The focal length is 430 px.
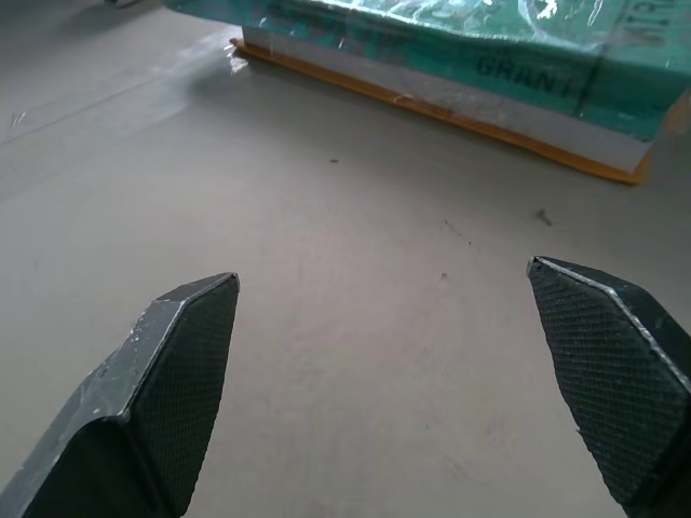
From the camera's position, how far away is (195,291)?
8.2 centimetres

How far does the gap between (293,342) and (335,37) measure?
6.57 inches

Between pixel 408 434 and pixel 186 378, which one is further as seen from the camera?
pixel 408 434

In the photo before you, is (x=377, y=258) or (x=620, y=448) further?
(x=377, y=258)

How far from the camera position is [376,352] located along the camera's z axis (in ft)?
0.48

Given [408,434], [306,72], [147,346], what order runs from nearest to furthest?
1. [147,346]
2. [408,434]
3. [306,72]

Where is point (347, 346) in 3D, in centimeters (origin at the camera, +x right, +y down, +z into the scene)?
(0.1, 3.0, 14.9)

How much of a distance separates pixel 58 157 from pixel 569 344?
260 millimetres

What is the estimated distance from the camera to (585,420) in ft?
0.26

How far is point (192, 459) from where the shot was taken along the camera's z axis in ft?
0.24

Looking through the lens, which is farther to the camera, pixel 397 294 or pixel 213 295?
pixel 397 294

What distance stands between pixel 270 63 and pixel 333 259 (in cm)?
17.8

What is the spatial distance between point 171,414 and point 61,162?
218 mm

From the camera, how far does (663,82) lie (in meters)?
0.16

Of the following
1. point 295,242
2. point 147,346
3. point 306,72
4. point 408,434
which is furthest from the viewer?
point 306,72

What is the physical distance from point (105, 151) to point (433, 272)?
0.623 ft

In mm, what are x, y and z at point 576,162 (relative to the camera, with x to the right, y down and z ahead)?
(107, -46, 196)

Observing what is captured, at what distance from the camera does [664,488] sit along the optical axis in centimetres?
6.2

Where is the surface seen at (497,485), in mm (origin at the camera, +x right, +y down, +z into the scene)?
(42, 62, 116)

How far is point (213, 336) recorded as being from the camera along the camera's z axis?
0.282 feet

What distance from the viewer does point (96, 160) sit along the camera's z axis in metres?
0.23

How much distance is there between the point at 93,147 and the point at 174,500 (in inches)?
8.94

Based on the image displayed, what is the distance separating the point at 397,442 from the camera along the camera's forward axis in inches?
5.02
